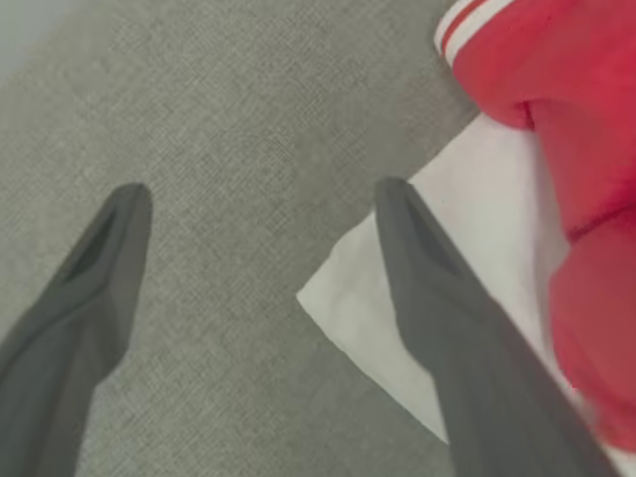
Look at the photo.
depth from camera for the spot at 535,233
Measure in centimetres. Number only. 19.8
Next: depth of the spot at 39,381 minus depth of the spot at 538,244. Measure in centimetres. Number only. -12.9
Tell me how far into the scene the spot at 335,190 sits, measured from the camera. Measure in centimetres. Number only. 21.0
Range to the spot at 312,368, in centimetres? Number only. 20.6
